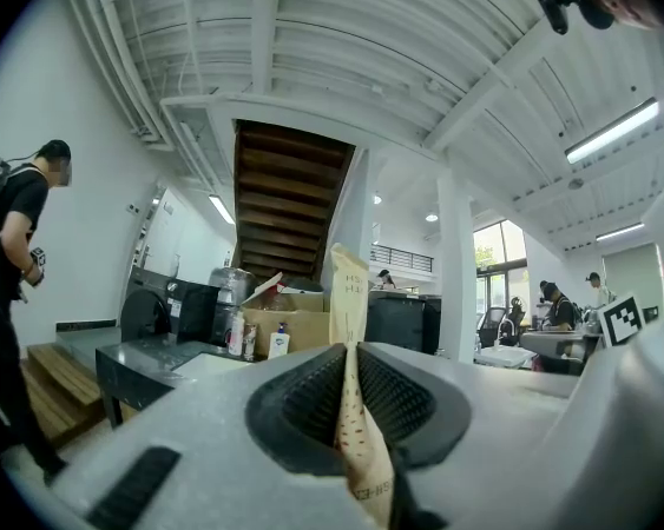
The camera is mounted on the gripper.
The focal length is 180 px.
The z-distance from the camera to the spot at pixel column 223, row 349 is 0.8 m.
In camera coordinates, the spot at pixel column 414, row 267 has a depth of 6.5 m.
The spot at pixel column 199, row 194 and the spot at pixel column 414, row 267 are 7.0 m apart.
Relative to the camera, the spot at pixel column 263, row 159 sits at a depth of 1.7 m.
